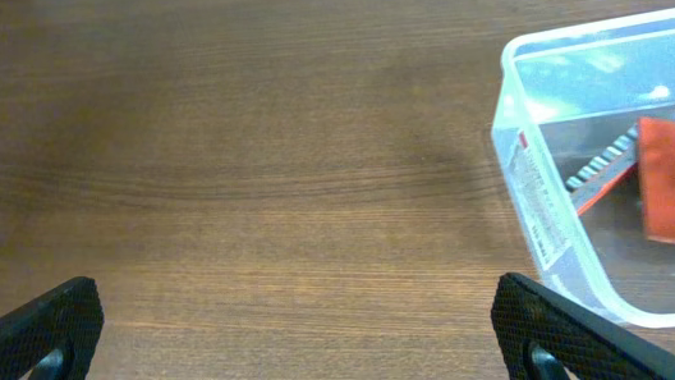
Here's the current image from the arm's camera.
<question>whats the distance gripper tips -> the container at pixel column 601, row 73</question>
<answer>~322 mm</answer>
